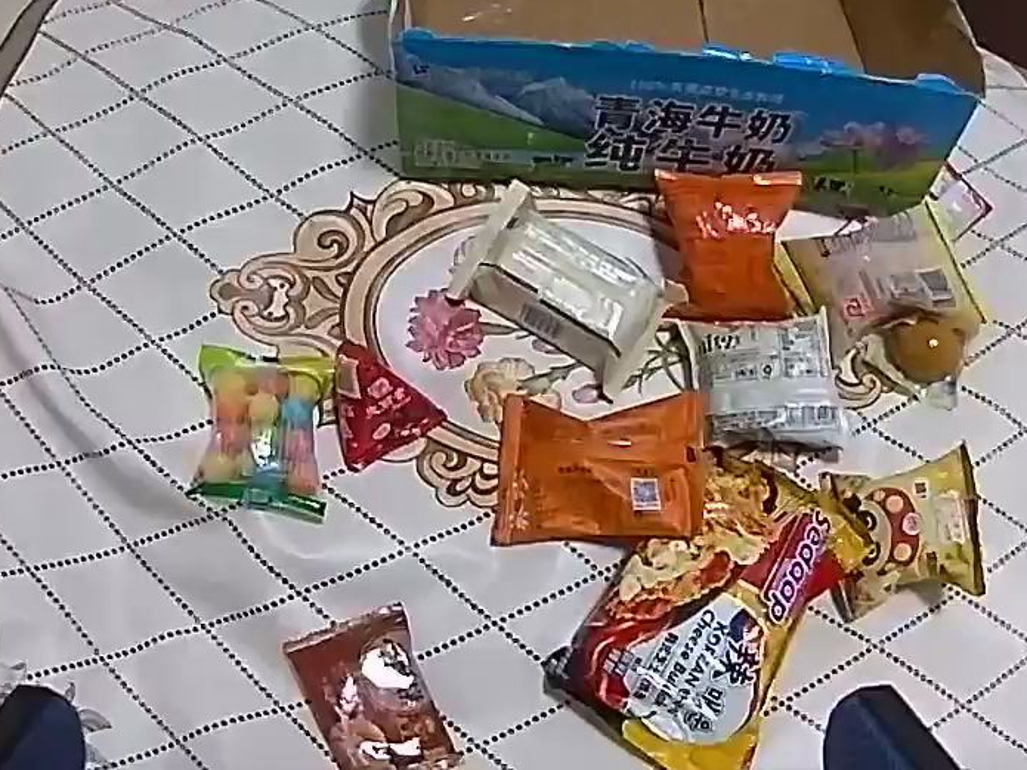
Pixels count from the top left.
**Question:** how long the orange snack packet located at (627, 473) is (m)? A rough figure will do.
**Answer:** Around 0.11 m.

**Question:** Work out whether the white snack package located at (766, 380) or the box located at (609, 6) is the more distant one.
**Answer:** The box.

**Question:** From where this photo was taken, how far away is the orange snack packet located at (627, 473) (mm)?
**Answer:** Around 462 mm.

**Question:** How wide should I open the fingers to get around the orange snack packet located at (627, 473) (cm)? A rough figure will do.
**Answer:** Around 6 cm.

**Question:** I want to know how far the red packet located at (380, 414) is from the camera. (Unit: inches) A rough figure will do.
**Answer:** Around 20 in.

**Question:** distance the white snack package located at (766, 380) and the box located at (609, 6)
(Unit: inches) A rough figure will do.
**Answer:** Around 12 in.

